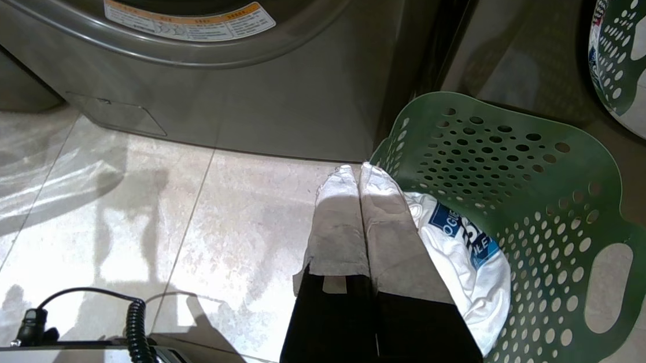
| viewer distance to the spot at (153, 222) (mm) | 766 |
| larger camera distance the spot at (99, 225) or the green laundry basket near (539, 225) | spot at (99, 225) |
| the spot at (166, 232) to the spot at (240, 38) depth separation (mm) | 246 |
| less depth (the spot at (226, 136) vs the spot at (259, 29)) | spot at (259, 29) |
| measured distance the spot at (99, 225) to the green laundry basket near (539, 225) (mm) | 825 |
